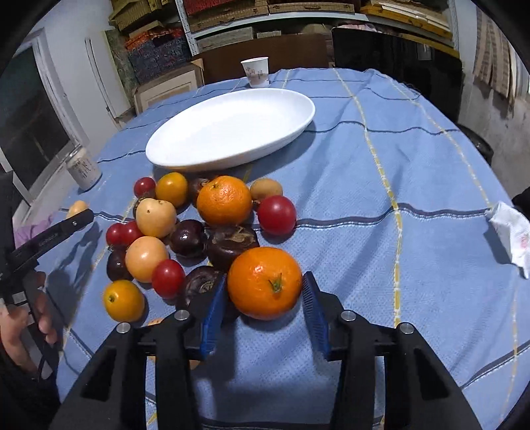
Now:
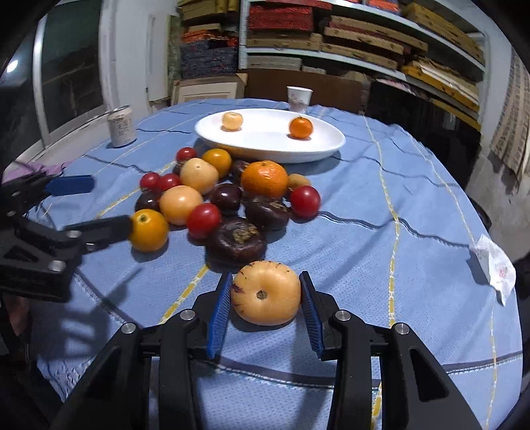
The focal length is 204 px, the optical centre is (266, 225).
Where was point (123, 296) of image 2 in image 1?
hidden
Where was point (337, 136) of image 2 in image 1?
[305, 106]
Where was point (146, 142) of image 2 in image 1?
[111, 175]
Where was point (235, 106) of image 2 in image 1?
[194, 98]
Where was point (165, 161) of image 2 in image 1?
[129, 196]
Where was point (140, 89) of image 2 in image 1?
[101, 110]
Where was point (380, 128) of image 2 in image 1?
[354, 77]
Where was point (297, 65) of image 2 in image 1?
[251, 34]
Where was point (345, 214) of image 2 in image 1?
[331, 213]
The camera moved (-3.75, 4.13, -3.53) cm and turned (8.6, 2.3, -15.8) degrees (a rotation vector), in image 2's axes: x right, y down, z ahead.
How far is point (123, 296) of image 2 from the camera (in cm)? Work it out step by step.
Match in image 1: hidden, so can't triangulate
Depth ≈ 12.0 cm
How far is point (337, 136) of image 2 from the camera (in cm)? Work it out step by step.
Match in image 1: (305, 106)
Lens distortion: too large to triangulate
Depth ≈ 32.3 cm
